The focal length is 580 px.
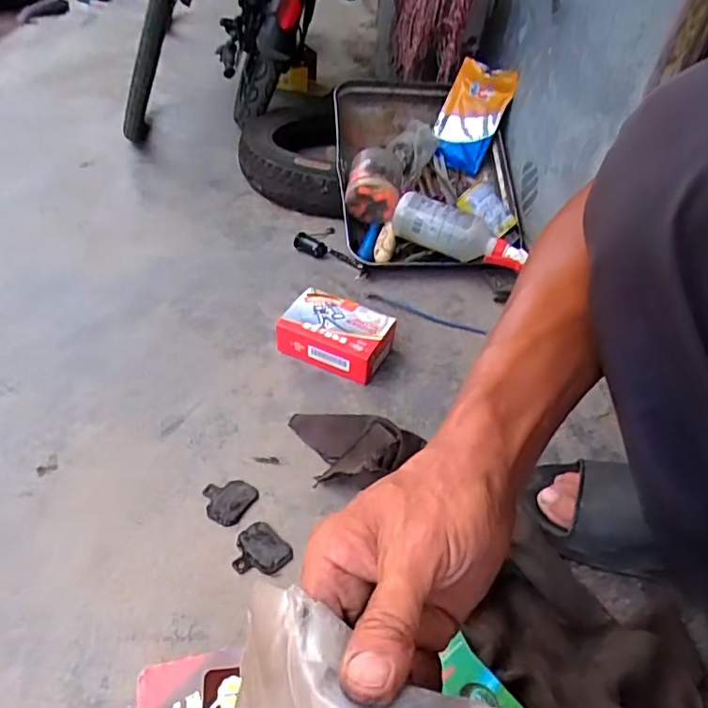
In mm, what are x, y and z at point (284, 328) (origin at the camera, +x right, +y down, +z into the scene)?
(-85, -31, 703)

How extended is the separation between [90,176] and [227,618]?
85.7 cm

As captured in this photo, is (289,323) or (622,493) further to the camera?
(289,323)

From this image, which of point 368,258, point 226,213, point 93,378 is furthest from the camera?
point 226,213

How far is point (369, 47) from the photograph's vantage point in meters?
1.623

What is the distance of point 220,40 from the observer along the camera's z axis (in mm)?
1149

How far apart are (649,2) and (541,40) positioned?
249mm

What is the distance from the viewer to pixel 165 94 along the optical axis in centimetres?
134.7

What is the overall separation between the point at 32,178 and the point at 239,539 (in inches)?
31.45

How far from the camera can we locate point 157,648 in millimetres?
452

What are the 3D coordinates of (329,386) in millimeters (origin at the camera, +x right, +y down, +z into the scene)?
(-30, 39, 702)

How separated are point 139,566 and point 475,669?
0.290m

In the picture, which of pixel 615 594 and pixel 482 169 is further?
pixel 482 169

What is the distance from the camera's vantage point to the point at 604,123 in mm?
695

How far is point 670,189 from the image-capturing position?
228mm

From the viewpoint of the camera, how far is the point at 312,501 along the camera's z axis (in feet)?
1.854

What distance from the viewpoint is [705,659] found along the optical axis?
1.578ft

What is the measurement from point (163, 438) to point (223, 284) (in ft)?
0.928

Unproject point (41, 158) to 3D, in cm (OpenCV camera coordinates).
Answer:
(-57.3, -36.0, 106.0)

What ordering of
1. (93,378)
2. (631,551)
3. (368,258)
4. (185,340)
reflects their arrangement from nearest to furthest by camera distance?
(631,551) < (93,378) < (185,340) < (368,258)

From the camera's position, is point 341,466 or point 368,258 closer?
point 341,466

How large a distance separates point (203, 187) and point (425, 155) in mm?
420

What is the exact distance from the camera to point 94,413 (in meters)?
0.632
